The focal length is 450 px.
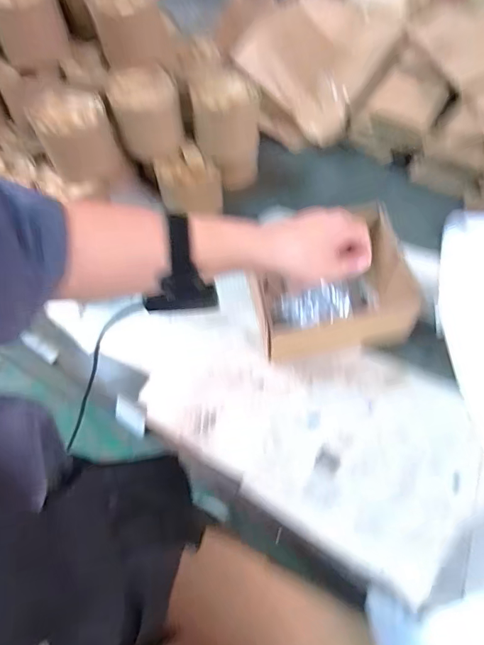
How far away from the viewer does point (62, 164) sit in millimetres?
596

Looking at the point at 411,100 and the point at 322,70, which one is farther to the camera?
the point at 322,70

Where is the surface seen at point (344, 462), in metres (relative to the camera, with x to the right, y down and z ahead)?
(0.117, 0.160, 0.510)

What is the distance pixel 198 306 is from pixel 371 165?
18.16 inches

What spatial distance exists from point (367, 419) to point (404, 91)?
1.710 ft

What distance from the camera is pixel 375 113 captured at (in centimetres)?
71.6

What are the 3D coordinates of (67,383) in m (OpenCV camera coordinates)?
(-0.416, 0.146, 1.059)

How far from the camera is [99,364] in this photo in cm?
56.6

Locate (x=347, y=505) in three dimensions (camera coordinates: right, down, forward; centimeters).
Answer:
(11.6, 20.2, 49.0)

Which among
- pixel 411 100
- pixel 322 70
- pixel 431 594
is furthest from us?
pixel 322 70

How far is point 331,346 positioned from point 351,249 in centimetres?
17.0

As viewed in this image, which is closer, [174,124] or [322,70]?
[174,124]

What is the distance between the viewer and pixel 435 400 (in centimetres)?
53.5

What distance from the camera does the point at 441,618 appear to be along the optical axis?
0.427m

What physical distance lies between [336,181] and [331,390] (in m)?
0.384

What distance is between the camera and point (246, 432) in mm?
523

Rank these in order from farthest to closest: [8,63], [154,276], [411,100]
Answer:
[411,100] > [8,63] > [154,276]

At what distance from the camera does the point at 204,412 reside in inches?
21.05

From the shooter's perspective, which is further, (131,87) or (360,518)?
(131,87)

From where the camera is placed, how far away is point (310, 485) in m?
0.498

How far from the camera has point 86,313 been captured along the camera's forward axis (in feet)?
2.060

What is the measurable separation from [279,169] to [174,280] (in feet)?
1.533

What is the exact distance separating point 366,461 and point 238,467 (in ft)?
0.482
